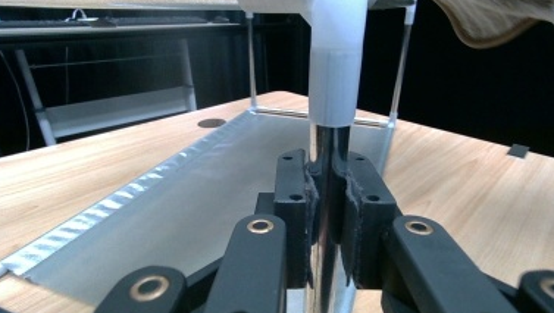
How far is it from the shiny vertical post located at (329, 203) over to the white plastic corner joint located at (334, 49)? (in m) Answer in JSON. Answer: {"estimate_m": 0.042}
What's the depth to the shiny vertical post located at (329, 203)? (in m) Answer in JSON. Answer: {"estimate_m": 0.092}
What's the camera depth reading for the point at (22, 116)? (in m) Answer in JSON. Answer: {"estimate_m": 1.520}
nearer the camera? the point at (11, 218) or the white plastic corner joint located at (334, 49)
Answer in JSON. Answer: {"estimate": "white plastic corner joint located at (334, 49)"}
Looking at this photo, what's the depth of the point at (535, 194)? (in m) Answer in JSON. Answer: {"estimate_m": 0.344}
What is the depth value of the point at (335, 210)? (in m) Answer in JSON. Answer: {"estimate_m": 0.093}
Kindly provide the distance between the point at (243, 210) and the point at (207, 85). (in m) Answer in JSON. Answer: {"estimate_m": 1.929}
